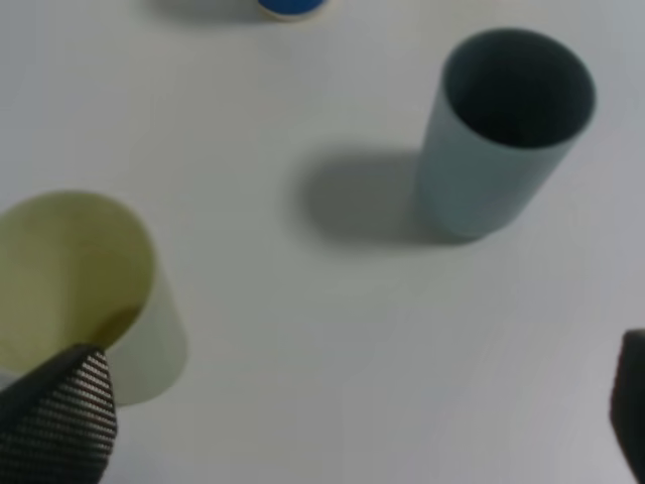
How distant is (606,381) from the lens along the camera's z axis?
0.991ft

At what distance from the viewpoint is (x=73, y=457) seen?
0.10 m

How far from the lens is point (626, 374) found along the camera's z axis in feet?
0.38
